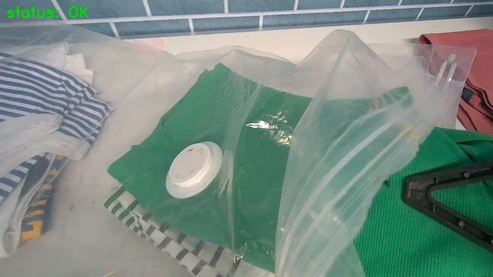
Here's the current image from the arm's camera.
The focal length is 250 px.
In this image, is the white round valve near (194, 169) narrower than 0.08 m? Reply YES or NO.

YES

